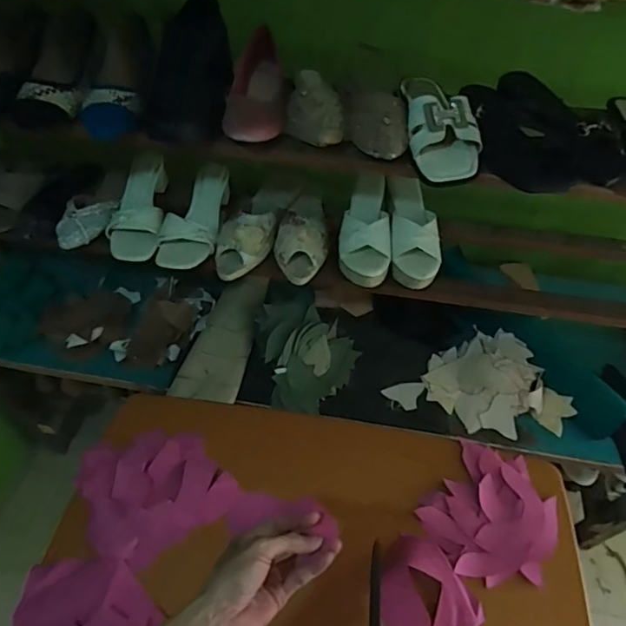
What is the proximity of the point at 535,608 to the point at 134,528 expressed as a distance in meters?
0.56

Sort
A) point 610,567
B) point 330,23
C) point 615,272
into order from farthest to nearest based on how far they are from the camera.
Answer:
1. point 610,567
2. point 615,272
3. point 330,23

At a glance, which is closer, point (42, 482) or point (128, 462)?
point (128, 462)

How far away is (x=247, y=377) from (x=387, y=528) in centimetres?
37.4

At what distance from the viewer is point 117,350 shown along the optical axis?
1007 millimetres

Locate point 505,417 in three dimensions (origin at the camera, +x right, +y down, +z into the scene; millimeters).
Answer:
(350, 190, 947)

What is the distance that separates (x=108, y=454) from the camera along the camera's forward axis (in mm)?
770

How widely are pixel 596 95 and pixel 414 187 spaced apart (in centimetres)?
37.8

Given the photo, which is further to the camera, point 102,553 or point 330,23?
point 330,23

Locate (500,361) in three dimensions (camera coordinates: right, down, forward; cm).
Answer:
(34.7, 9.1, 96.7)

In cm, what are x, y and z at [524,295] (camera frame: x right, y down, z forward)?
(41.8, -3.4, 103.5)

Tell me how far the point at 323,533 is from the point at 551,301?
2.441ft

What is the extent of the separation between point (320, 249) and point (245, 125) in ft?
0.81

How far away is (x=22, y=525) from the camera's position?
138.5cm

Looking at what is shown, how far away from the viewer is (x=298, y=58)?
81.5cm

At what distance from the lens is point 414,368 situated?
3.324ft

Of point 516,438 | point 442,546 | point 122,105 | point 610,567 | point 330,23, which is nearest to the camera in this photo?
point 122,105

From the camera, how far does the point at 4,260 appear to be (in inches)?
43.09

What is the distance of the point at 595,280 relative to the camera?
1249 millimetres

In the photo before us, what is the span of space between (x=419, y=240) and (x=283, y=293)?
0.39m

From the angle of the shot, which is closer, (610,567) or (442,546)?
(442,546)

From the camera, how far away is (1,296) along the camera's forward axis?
3.521 ft

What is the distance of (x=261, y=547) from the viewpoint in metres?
0.46
